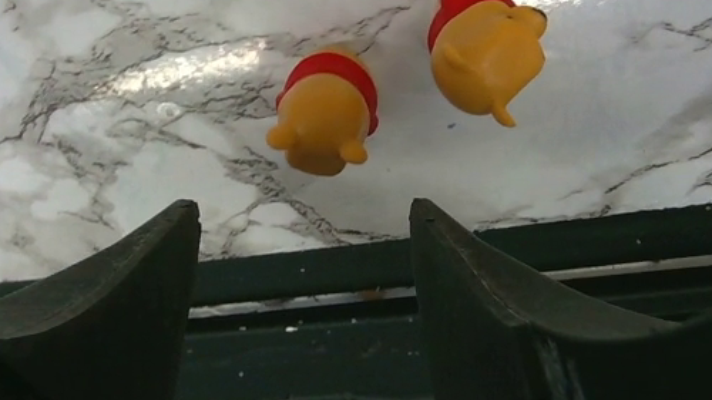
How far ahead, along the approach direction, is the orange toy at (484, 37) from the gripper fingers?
1.4 centimeters

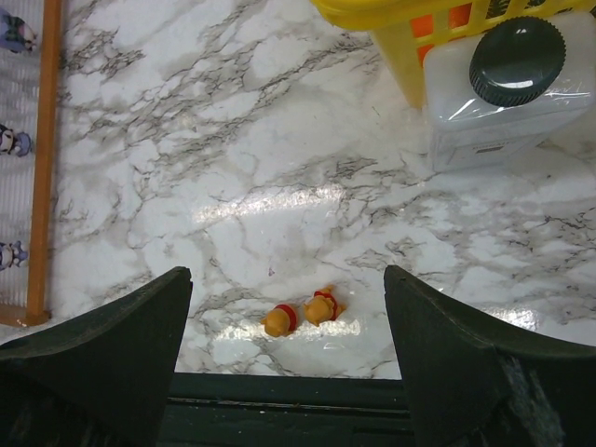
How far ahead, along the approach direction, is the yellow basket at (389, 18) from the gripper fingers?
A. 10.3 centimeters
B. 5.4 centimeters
B

